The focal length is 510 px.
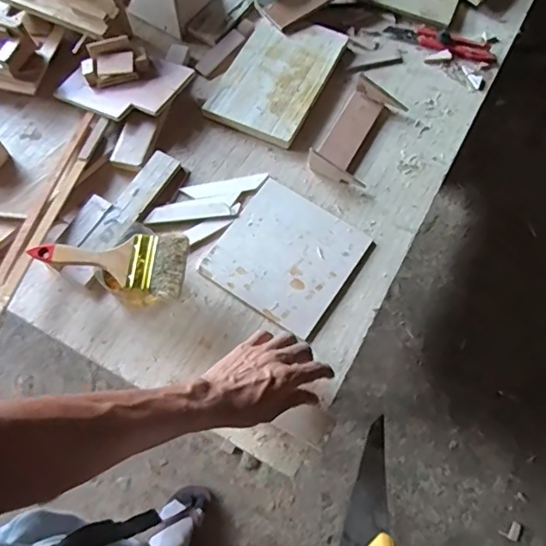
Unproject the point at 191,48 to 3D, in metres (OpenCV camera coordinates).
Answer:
(-0.133, -0.367, 0.841)

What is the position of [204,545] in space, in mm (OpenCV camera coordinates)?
(-166, 663, 1251)

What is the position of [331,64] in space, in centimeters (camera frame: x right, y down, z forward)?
(9.3, -33.3, 82.1)

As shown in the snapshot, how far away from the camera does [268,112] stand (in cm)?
78.0

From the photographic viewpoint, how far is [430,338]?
151.5 cm

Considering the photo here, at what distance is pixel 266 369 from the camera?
0.54 meters

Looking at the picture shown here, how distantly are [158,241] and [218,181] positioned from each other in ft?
0.54

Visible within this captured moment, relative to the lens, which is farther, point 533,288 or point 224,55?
point 533,288

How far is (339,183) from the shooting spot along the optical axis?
751mm

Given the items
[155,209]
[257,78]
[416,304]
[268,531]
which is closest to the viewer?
[155,209]

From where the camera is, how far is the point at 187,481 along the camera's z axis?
4.391ft

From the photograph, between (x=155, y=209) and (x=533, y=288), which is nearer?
(x=155, y=209)

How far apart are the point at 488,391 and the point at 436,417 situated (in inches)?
6.73

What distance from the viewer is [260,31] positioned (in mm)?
848

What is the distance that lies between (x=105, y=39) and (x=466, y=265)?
4.061 ft

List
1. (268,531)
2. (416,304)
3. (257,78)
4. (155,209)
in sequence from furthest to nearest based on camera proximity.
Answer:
(416,304) → (268,531) → (257,78) → (155,209)

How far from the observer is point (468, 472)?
4.496 ft

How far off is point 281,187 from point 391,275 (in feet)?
0.66

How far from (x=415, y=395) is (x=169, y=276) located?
103.4cm

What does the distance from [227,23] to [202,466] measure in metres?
1.05

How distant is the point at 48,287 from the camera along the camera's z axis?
0.67 m

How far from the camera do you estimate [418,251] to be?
163.7 cm

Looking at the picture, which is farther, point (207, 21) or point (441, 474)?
point (441, 474)
